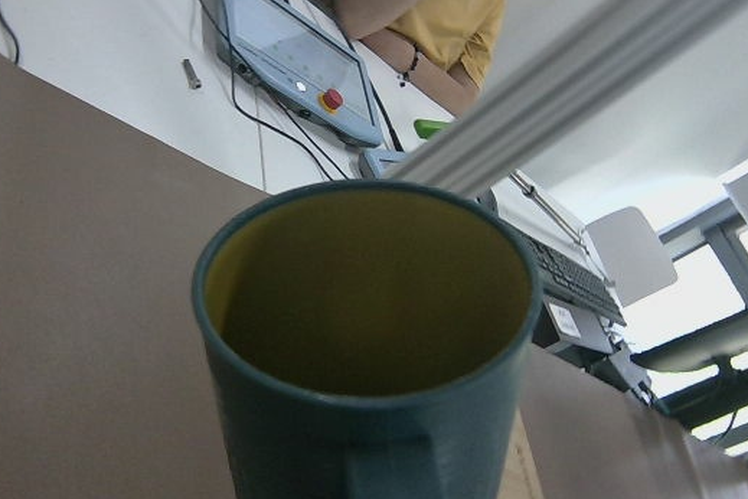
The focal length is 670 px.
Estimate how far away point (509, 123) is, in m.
0.506
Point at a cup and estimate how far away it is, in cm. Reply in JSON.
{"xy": [355, 440], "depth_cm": 11.1}
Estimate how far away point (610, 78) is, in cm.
48.2
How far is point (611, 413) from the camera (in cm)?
91.3
